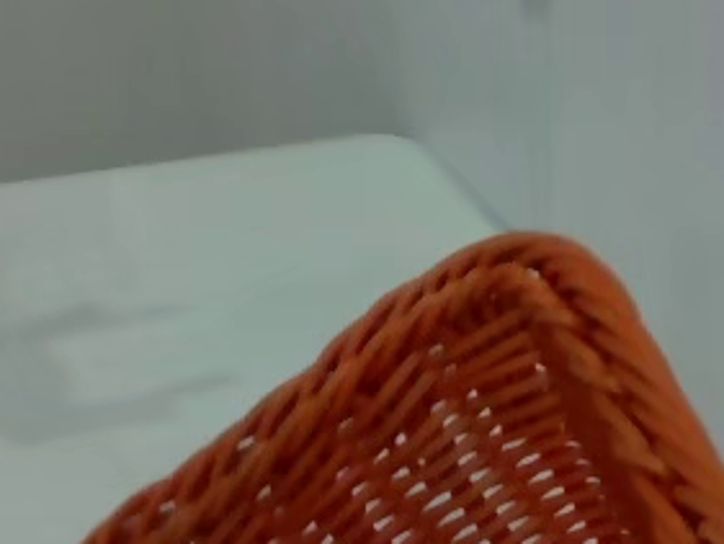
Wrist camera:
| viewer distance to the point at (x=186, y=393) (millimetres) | 623 |
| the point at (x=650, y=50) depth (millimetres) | 559 |
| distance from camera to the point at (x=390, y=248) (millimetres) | 736 |
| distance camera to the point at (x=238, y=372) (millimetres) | 637 |
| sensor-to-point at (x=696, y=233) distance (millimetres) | 550 |
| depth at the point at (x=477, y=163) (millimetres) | 757 |
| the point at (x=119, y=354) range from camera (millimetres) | 652 |
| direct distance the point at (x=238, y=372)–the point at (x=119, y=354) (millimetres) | 52 |
